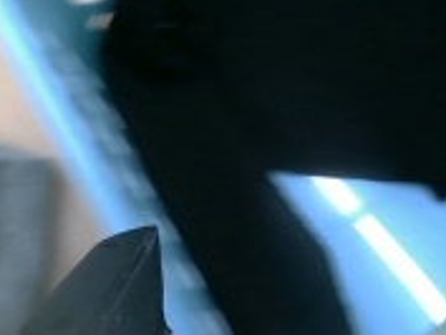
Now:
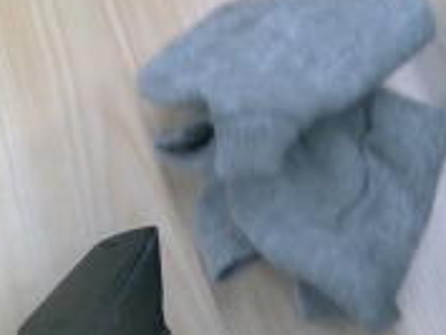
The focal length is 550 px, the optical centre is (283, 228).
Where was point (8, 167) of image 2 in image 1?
out of view
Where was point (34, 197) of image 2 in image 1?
out of view
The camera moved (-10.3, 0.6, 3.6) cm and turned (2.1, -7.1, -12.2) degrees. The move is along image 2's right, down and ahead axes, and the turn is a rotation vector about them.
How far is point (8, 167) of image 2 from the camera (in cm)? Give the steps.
Match in image 1: out of view, so can't triangulate
Depth by eye ≈ 20.3 cm
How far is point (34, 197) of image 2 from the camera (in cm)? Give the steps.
Match in image 1: out of view, so can't triangulate
Depth by eye ≈ 19.9 cm
